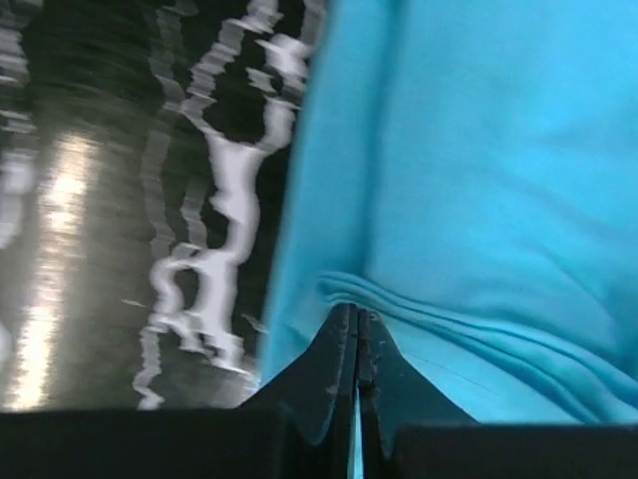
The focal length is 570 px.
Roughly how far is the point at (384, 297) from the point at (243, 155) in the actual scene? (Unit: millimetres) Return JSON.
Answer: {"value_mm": 52}
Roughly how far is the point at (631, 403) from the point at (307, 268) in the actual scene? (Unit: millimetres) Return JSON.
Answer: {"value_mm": 108}
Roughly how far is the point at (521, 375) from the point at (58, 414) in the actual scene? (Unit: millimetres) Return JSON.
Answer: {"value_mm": 146}
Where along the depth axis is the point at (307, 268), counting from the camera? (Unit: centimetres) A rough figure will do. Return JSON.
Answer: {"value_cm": 15}
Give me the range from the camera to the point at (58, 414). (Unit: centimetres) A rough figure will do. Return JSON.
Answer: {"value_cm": 4}
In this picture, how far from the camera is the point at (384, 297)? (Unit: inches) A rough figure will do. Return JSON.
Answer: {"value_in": 6}
